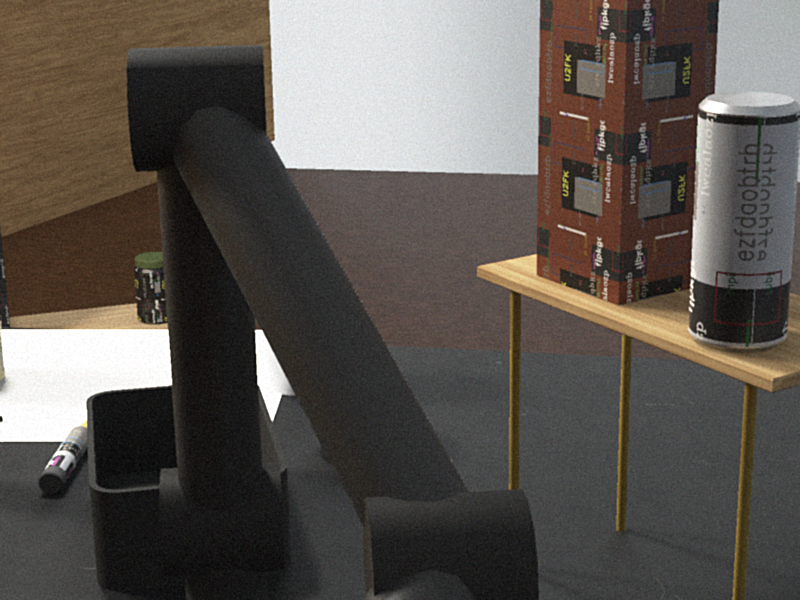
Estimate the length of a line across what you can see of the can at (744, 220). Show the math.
True size ≈ 13.9 cm
Endpoints: (738, 352), (750, 92)
Size in pixels = sqrt((750 - 738)^2 + (352 - 92)^2) = 260 px
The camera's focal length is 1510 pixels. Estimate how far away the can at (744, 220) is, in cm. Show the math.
Depth = focal length * true size / size in pixels = 1510 * 13.9 / 260 = 80.7 cm
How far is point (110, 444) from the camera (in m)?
1.17
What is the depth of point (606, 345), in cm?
389.5
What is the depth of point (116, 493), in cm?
98.1
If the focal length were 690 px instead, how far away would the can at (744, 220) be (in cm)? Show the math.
Depth = focal length * true size / size in pixels = 690 * 13.9 / 260 = 36.9 cm
